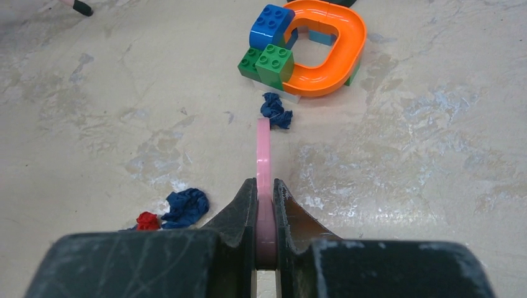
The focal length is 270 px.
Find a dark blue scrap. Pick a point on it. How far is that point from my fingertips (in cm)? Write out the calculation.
Where the fingertips would meet: at (265, 200), depth ≈ 14.8 cm
Dark blue scrap: at (271, 110), depth ≈ 32.1 cm
Forward = object depth - fingertip depth = 32.1 - 14.8 = 17.3 cm
Right of the fingertips ≈ 0.6 cm
Down from the fingertips ≈ -7.7 cm
Straight-line distance = √(forward² + right² + down²) = √(17.3² + 0.6² + (-7.7)²) = 18.9 cm
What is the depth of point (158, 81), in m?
0.40
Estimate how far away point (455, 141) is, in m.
0.29
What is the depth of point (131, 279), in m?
0.03
